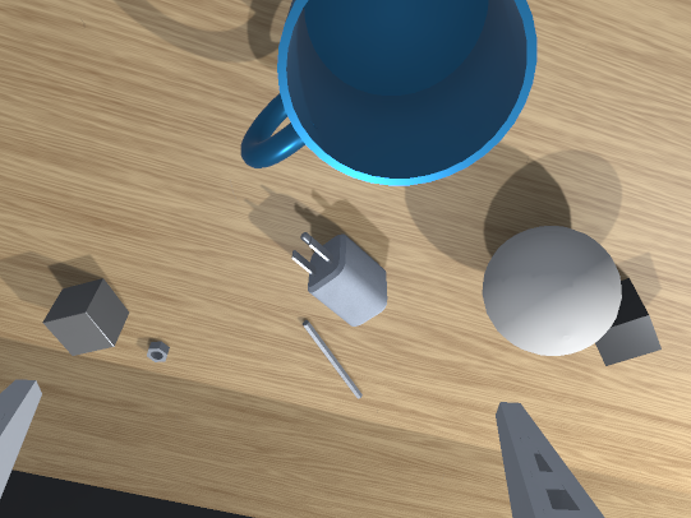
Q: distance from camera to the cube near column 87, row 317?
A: Around 333 mm
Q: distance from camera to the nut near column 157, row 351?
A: Around 395 mm
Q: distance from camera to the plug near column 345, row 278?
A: Around 305 mm
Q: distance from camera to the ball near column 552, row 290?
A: Around 276 mm
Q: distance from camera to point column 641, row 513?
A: Around 507 mm
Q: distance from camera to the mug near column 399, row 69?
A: Around 267 mm
